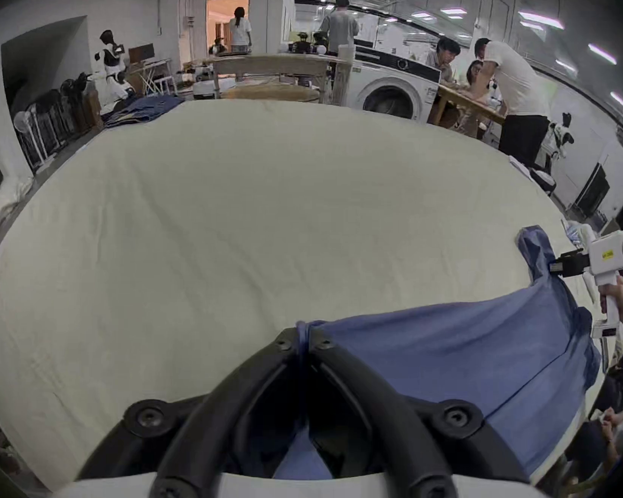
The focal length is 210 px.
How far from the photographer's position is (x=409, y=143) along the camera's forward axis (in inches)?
20.98

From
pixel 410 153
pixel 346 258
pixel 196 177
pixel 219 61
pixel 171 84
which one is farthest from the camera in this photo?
pixel 171 84

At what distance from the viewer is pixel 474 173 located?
48.8 centimetres

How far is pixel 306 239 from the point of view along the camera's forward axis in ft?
0.850

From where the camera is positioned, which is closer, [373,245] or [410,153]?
[373,245]

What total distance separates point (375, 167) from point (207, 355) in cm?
41.2

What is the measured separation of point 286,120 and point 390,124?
373 mm

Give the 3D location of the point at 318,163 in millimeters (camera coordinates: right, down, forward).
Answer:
(13, -157, 377)

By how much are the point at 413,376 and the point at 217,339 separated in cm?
17.4

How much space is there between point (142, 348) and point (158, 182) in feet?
0.898

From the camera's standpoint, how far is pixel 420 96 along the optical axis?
101.9 centimetres

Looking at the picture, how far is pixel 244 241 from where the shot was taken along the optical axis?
0.805 feet

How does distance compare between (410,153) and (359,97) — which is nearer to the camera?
(410,153)

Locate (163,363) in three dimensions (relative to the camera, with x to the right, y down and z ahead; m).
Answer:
(-0.132, 0.108, 0.148)

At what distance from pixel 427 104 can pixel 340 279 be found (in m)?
1.459

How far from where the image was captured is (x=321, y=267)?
9.34 inches

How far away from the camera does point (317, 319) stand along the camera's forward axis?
0.656 feet

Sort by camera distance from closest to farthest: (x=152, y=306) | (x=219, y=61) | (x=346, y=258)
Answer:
(x=152, y=306) < (x=346, y=258) < (x=219, y=61)

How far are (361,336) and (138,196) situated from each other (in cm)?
37.0

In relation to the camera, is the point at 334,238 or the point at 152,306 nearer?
the point at 152,306

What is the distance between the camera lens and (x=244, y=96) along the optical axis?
1204mm

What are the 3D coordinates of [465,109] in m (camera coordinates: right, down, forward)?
(1.652, -1.419, 1.561)

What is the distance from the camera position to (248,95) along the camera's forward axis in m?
1.220
